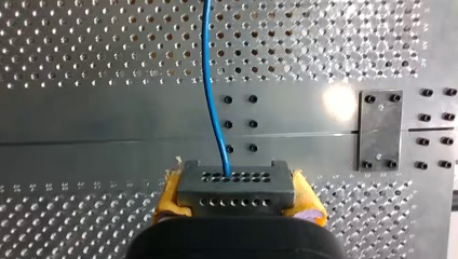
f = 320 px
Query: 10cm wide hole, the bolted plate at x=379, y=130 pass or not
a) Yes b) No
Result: a
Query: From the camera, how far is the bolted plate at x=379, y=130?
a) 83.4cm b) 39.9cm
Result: b
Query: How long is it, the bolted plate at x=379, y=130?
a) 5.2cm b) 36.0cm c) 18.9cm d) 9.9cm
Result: d
